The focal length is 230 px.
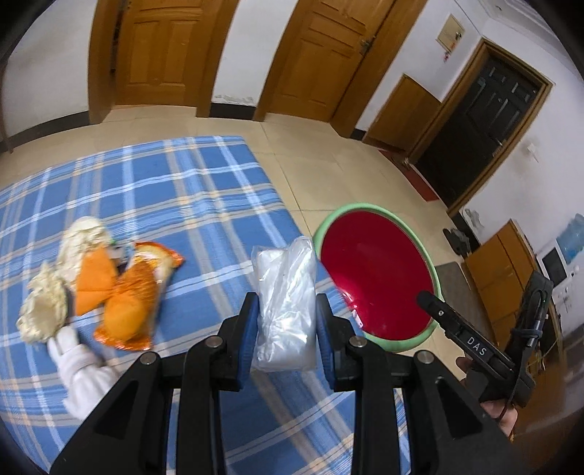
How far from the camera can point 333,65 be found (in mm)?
1528

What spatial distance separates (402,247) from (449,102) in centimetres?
251.9

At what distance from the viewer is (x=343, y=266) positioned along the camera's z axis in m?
0.503

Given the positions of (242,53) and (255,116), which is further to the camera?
(255,116)

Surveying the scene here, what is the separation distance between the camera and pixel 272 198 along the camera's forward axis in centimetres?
28.6

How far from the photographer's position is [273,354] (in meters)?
0.102

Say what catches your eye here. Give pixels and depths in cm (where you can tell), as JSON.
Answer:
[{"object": "blue checked tablecloth", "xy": [183, 190], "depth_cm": 24.6}, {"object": "white wad", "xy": [81, 369]}]

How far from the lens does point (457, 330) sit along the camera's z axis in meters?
0.138

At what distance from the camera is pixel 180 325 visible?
0.162 m

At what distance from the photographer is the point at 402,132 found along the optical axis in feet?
6.745

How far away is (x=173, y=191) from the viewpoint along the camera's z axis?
241mm

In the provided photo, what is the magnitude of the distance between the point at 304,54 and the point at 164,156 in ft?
5.966

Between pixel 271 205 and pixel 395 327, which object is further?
pixel 395 327

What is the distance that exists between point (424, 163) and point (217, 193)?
9.186 ft

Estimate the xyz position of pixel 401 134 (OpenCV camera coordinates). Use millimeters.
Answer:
(1263, -1209, 2089)

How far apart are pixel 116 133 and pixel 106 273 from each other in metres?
1.559

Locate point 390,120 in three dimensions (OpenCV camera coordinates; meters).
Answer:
(1.038, -1.248, 1.905)

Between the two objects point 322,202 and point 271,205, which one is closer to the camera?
point 271,205
